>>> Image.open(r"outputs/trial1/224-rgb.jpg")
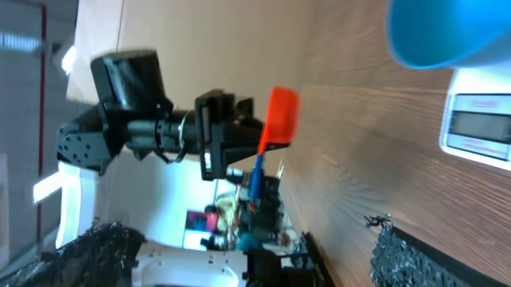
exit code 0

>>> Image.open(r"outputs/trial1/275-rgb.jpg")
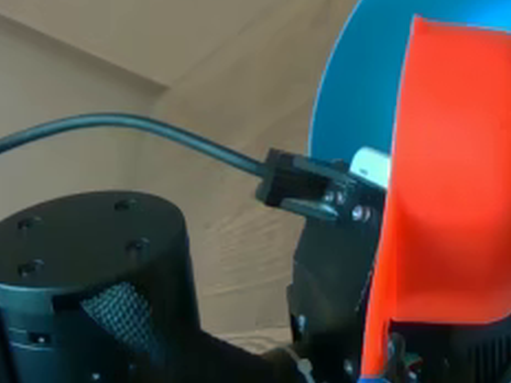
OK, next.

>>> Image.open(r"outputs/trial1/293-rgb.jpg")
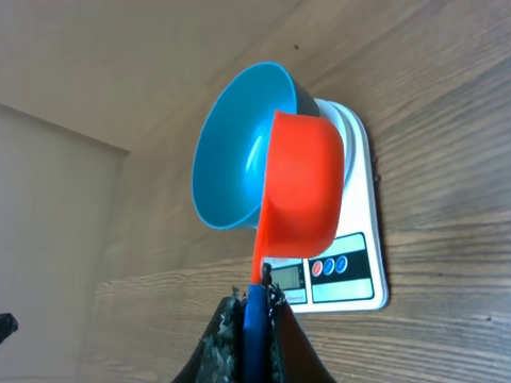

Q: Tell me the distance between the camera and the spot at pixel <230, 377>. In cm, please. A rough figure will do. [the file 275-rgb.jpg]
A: About 24cm.
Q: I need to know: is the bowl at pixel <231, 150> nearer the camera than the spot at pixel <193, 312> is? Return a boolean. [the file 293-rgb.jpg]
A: True
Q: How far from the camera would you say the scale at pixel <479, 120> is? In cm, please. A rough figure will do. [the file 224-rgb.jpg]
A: About 24cm.
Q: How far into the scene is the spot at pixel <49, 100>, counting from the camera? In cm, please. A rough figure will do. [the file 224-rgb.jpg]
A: Looks like 291cm.
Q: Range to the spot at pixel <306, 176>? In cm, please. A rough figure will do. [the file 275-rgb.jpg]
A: 26cm or so.
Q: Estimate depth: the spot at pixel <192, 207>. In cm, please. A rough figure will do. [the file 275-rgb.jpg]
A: That's 84cm.
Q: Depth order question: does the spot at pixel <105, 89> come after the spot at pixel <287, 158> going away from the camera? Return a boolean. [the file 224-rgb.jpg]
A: False
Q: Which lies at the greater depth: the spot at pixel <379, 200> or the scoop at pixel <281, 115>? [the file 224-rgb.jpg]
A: That's the spot at pixel <379, 200>.
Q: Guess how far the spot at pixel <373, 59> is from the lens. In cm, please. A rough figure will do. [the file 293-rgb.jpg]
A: The camera is 36cm from the spot at pixel <373, 59>.
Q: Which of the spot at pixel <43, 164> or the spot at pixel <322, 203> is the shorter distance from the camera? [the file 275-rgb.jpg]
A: The closer one is the spot at pixel <322, 203>.
